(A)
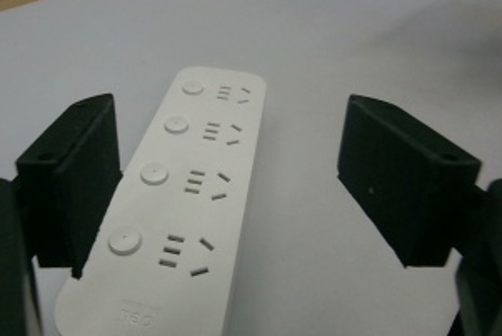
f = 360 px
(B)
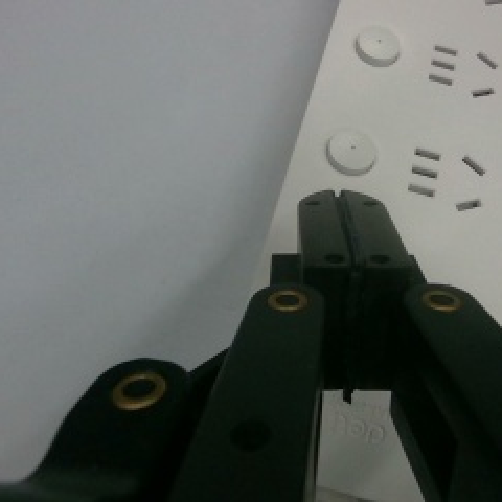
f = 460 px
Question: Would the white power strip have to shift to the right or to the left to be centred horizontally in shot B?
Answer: Left

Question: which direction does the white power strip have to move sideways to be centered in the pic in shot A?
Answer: Right

